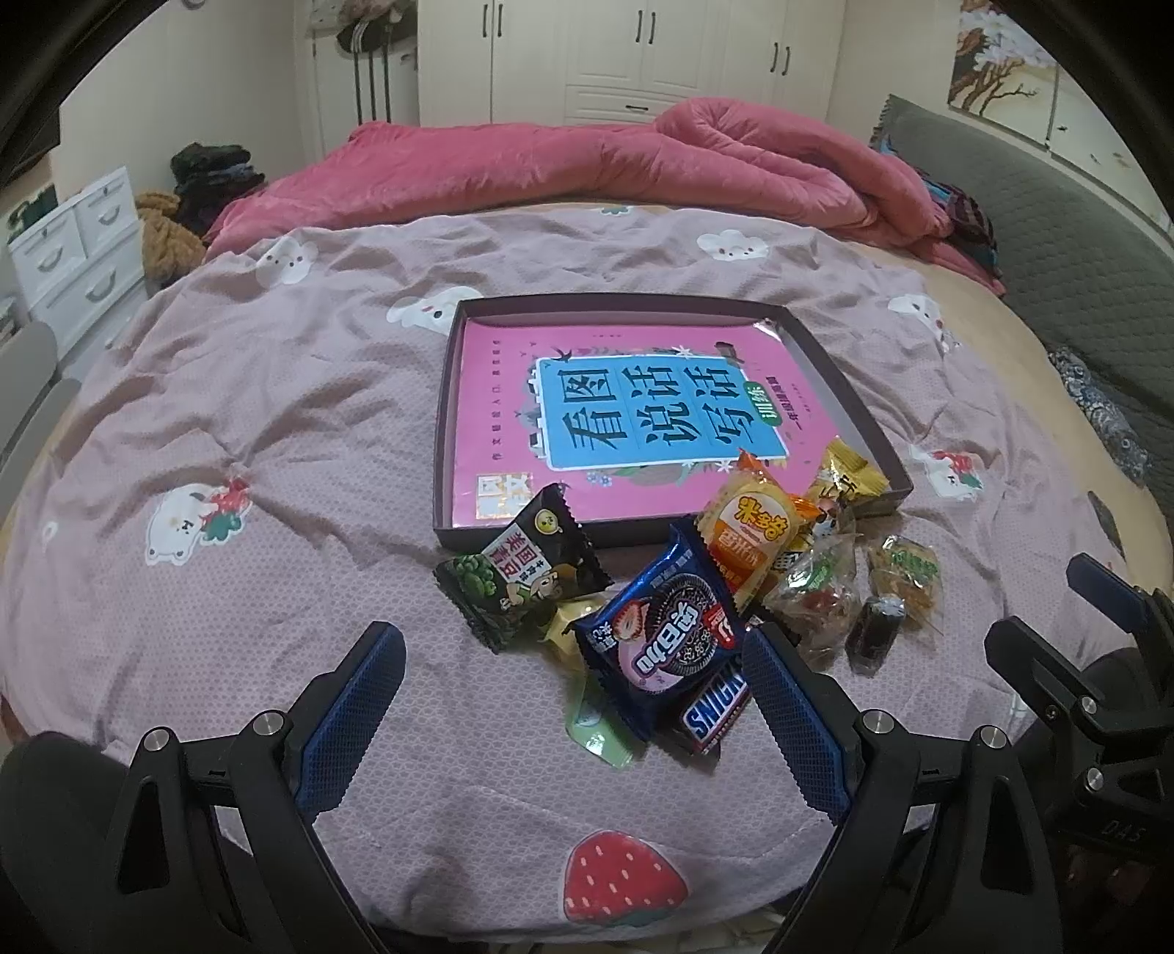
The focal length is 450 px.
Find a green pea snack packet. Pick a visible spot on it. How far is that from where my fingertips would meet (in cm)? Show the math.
Where the fingertips would meet: at (577, 620), depth ≈ 13.1 cm
Green pea snack packet: at (507, 588), depth ≈ 19.3 cm
Ahead = object depth − fingertip depth = 19.3 − 13.1 = 6.2 cm
Right of the fingertips ≈ -3.0 cm
Down from the fingertips ≈ 0.2 cm
Straight-line distance = √(ahead² + right² + down²) = √(6.2² + (-3.0)² + 0.2²) = 6.9 cm
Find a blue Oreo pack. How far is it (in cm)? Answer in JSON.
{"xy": [670, 630], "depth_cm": 17.4}
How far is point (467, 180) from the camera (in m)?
0.554
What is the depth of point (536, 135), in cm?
60.9
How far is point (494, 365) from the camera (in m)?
0.325
